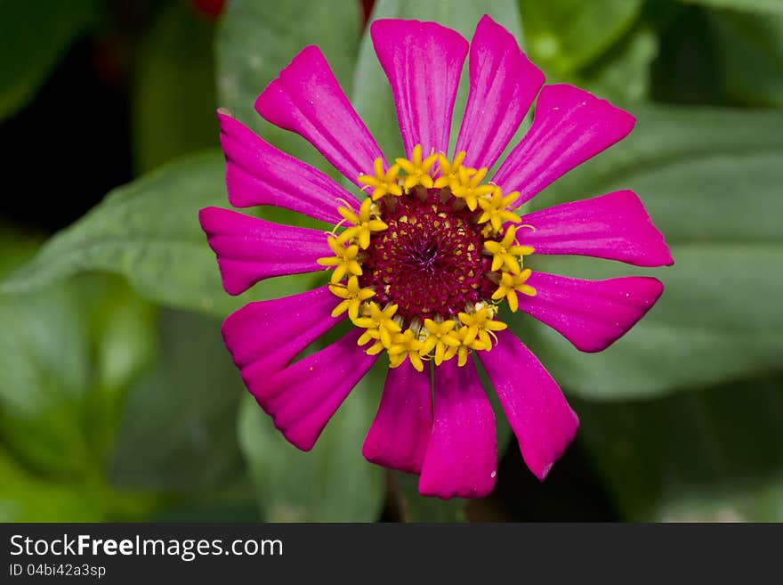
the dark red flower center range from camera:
17 centimeters.
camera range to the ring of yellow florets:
17 centimeters.
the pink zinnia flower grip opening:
6 centimeters.
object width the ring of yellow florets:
3 centimeters.
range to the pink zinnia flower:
17 centimeters.
